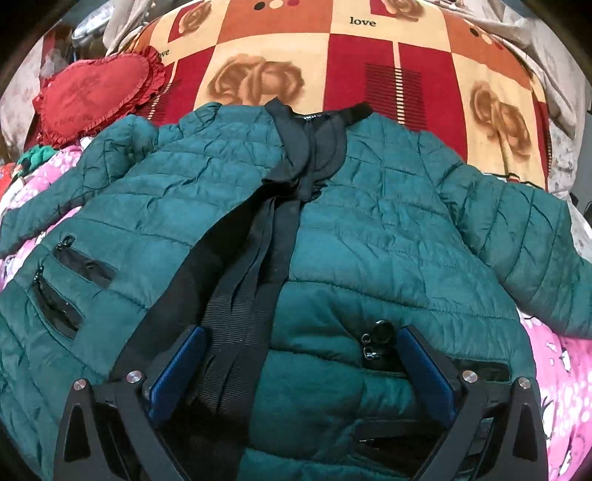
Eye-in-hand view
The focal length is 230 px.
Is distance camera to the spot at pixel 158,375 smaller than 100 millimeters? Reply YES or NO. YES
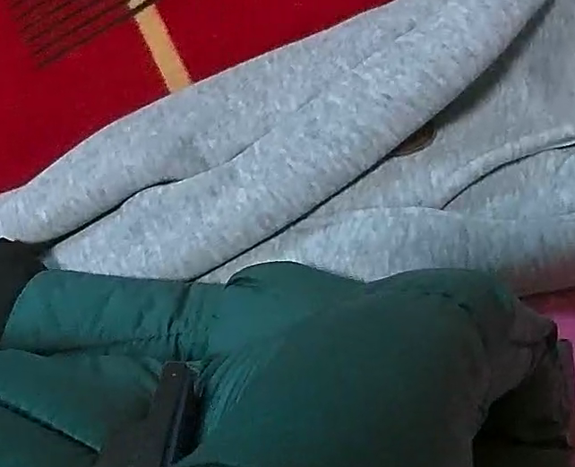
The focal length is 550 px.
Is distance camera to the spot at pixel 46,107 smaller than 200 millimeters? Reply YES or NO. NO
